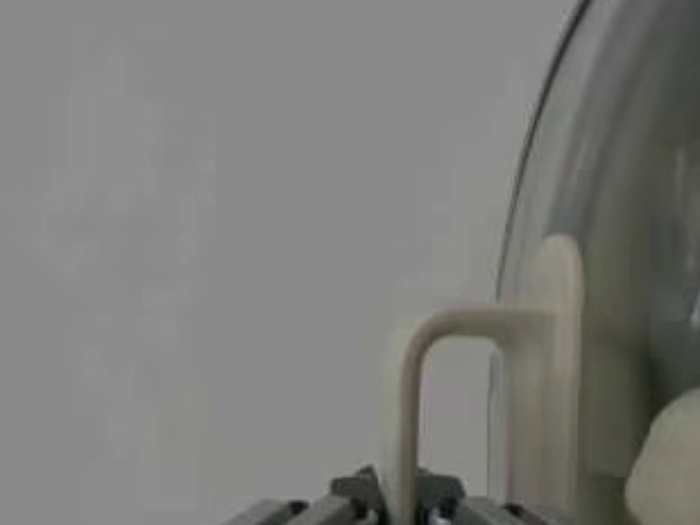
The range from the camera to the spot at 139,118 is 20 inches.
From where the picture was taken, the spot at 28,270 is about 20 inches away.
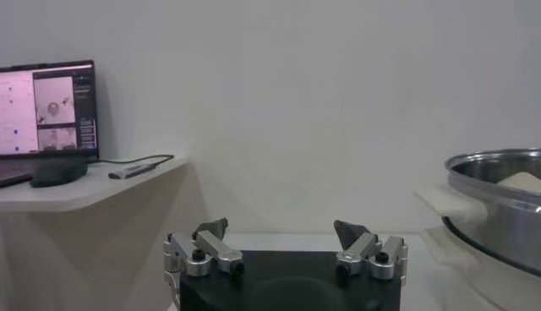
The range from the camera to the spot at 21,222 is 33 inches.
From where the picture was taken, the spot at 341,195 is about 26 inches away.
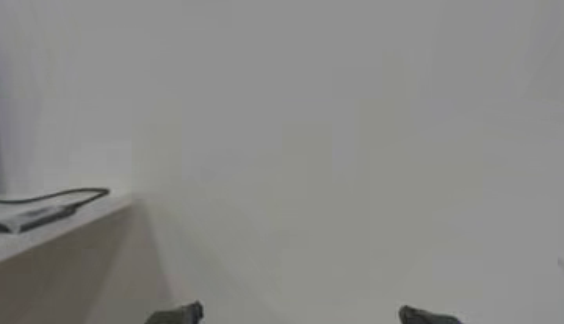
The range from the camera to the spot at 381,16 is 25 inches.
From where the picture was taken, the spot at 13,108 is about 29 inches away.
